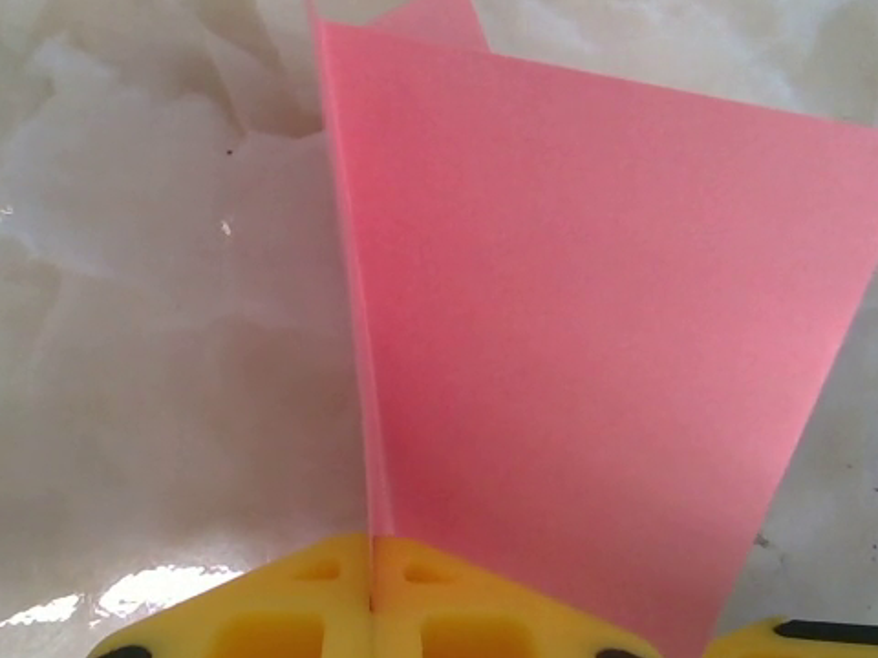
The fingertips will meet the paper at (610, 275) after a gripper-frame move of 39 millimetres right, 25 millimetres up and 40 millimetres forward.
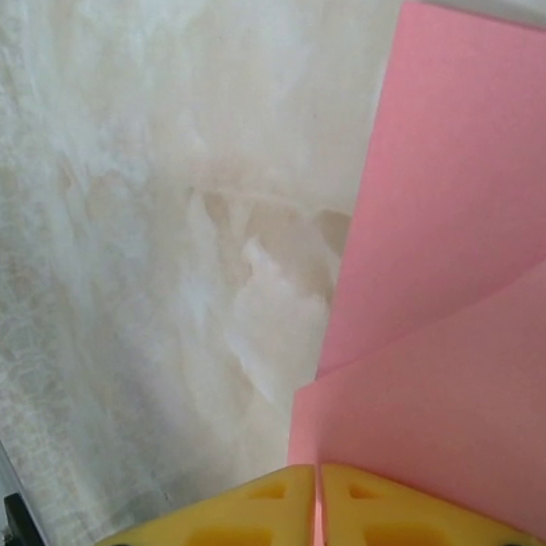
The fingertips will meet the paper at (539, 311) after a gripper-frame move of 24 millimetres right, 44 millimetres up and 16 millimetres back.
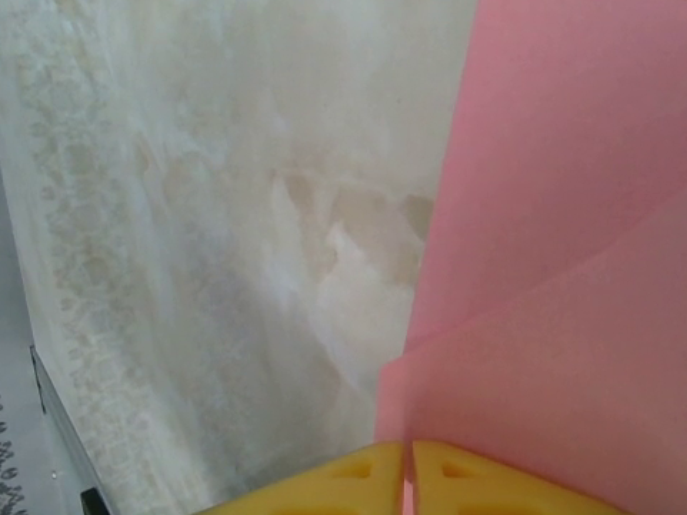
The fingertips will meet the paper at (637, 331) after a gripper-frame move of 24 millimetres right, 38 millimetres up and 17 millimetres back.
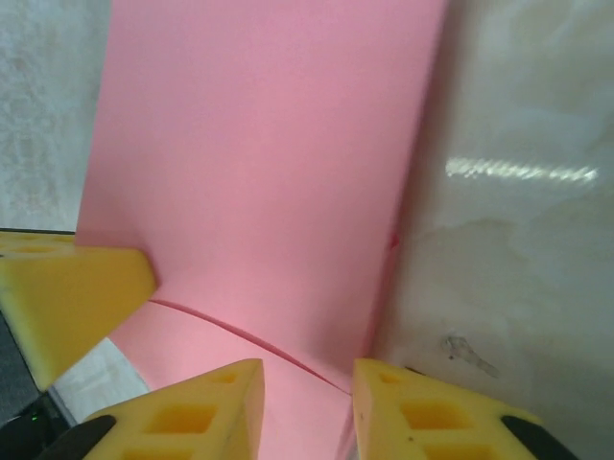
The fingertips will meet the pink paper at (331, 72) after a gripper-frame move of 5 millimetres right, 68 millimetres up and 26 millimetres forward.
